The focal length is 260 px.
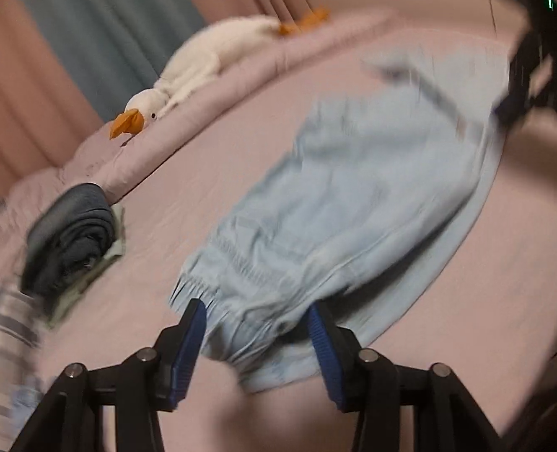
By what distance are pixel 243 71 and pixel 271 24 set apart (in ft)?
1.09

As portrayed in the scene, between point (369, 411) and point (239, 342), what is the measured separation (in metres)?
0.10

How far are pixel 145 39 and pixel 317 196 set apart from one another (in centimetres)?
135.7

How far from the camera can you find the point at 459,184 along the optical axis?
0.17 meters

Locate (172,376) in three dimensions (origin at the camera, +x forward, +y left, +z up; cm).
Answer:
(6.3, 3.1, -4.6)

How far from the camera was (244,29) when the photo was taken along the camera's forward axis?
655 mm

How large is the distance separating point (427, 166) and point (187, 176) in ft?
1.16

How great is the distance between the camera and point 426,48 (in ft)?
1.34

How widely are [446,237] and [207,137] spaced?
465 millimetres

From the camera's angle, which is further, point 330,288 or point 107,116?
point 107,116

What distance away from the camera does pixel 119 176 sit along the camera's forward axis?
457 mm

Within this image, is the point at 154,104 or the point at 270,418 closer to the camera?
the point at 270,418

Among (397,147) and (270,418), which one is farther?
(397,147)

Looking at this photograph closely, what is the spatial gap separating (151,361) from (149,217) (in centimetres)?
35.7

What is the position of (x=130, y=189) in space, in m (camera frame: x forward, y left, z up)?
(0.482, 0.316, 0.082)

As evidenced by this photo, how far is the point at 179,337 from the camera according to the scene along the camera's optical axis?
0.08m

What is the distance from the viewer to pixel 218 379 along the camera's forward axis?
16.3 cm

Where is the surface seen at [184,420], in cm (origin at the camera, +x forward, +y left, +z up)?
(14.5, 6.9, -14.9)

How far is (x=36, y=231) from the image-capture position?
28.3cm

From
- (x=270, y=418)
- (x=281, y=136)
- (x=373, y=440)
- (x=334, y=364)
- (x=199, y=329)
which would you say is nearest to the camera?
(x=373, y=440)

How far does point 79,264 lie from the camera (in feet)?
0.99

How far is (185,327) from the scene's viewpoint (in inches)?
3.38

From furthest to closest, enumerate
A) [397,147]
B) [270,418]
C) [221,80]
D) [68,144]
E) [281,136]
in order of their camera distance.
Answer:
[68,144] > [221,80] > [281,136] > [397,147] > [270,418]
